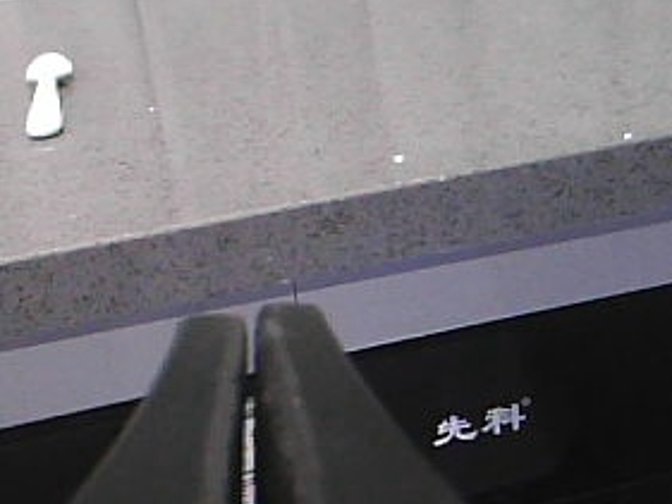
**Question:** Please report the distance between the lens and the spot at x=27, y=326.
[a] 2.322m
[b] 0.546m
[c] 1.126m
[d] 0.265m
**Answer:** [b]

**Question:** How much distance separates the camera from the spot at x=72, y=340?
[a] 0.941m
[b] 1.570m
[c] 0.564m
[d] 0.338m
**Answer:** [c]

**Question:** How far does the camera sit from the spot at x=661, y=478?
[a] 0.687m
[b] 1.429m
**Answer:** [a]

